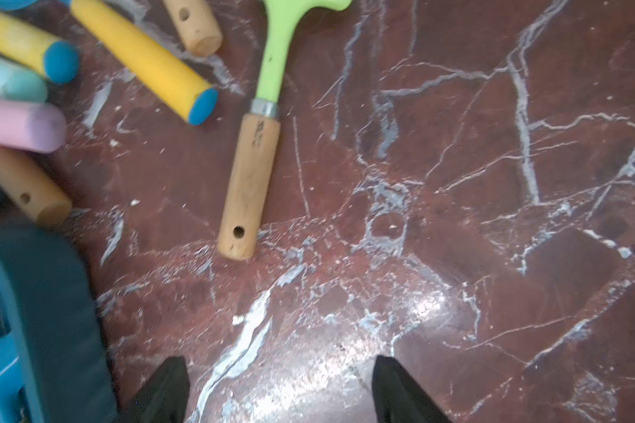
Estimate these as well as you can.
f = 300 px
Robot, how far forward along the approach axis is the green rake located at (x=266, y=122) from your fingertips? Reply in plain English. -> Along the tool axis, the green rake located at (x=266, y=122) sits beyond the tool tip by 11.1 cm.
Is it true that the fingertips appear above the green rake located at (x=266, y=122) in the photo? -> No.
